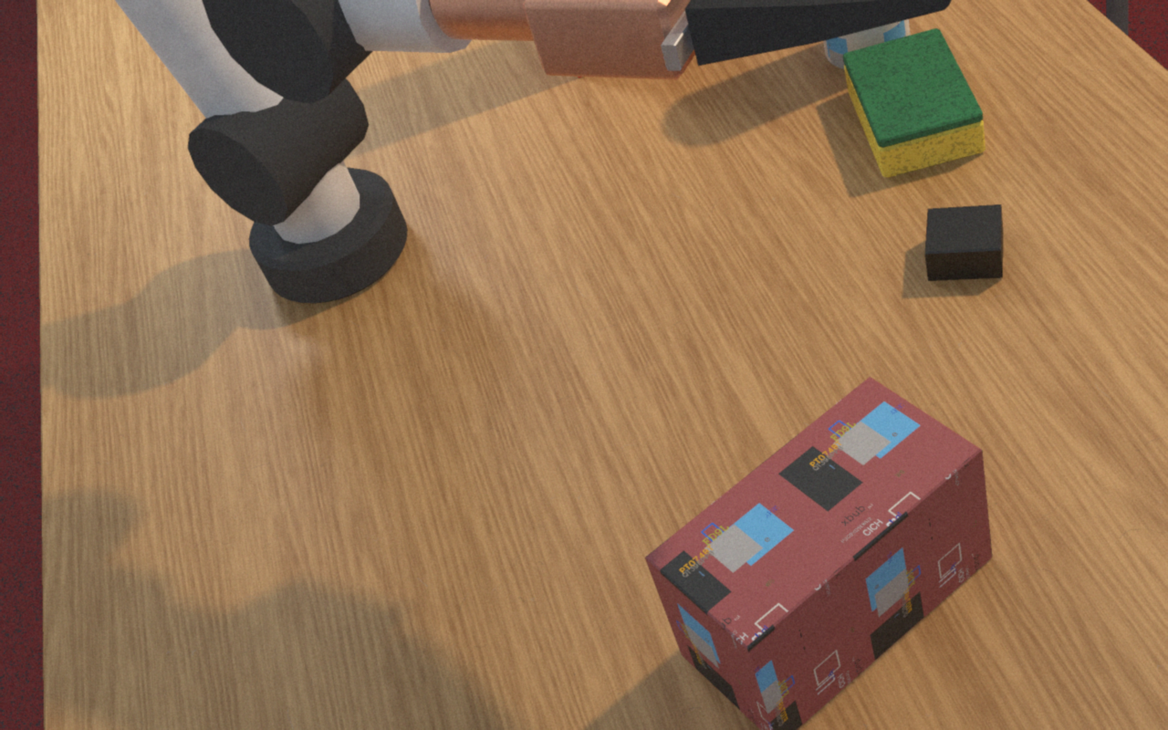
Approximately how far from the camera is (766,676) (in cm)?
57.1

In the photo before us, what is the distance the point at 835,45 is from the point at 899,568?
16.16 inches

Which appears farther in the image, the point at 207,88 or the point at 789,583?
the point at 207,88

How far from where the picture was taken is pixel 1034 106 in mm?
841

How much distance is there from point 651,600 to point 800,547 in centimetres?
11.5

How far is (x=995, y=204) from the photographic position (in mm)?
762

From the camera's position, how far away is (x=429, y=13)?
1.979 feet

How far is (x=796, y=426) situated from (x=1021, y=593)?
144mm

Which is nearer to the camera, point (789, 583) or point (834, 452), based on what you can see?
point (789, 583)

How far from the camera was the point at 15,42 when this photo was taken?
2.93 m

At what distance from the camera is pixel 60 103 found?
113.4 cm

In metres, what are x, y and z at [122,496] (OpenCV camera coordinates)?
(-0.257, 0.073, 0.809)

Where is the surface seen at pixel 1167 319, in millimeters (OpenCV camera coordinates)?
(284, -22, 708)

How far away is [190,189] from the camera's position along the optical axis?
1.00 metres

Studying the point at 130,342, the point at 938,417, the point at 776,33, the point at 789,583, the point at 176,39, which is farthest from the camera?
the point at 130,342

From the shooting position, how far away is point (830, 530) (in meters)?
0.58

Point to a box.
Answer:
(825, 555)

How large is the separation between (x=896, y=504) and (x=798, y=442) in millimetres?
53
